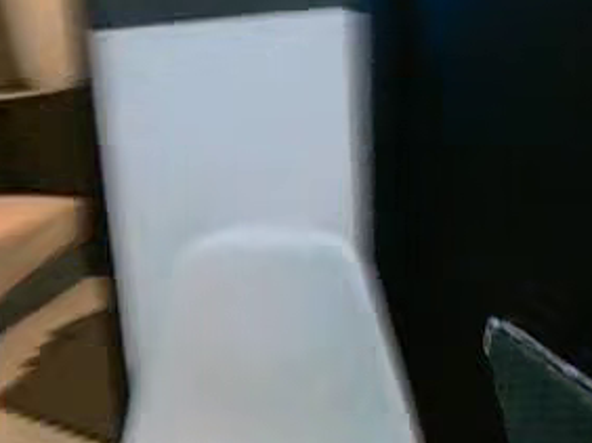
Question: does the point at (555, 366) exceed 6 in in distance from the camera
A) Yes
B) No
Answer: B) No

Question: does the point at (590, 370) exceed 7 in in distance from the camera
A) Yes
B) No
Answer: B) No

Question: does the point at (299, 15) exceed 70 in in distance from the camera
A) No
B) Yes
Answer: A) No

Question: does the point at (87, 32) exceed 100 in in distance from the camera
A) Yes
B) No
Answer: B) No

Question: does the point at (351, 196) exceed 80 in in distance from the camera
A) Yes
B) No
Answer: B) No

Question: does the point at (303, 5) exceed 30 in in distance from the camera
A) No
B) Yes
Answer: B) Yes

